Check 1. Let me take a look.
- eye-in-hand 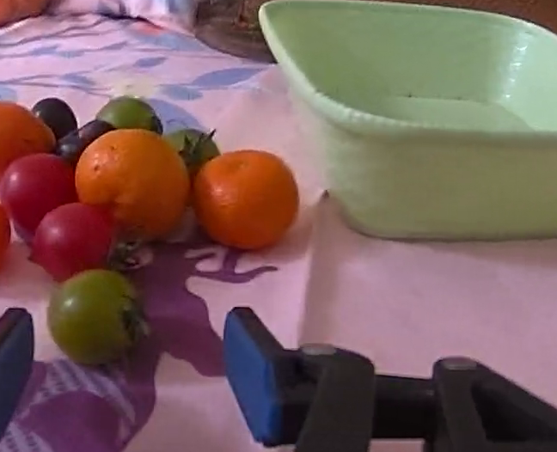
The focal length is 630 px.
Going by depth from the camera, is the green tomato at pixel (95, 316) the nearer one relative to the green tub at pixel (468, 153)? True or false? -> True
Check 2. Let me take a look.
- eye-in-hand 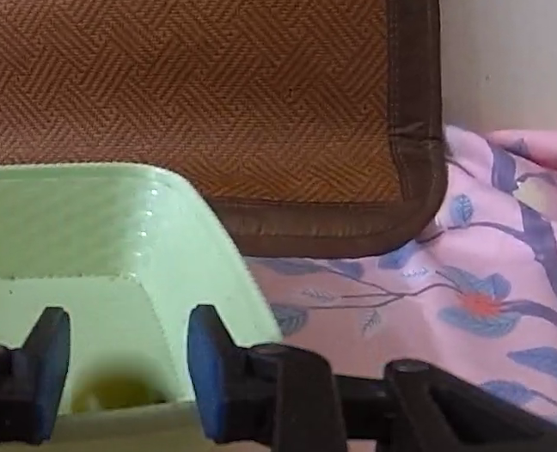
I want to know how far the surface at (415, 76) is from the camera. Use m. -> 0.373
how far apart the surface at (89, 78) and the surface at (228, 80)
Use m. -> 0.084
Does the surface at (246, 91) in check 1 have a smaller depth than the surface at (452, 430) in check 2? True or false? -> False
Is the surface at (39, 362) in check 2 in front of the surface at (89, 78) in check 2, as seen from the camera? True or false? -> True
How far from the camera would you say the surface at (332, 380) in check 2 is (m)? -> 0.092
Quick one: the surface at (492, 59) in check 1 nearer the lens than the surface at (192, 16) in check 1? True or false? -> True
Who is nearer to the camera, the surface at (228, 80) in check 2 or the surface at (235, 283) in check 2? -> surface at (235, 283) in check 2
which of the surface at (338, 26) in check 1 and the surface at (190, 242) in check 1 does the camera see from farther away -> surface at (338, 26) in check 1
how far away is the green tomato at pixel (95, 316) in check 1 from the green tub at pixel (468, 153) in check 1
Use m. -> 0.126
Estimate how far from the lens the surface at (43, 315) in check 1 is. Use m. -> 0.186
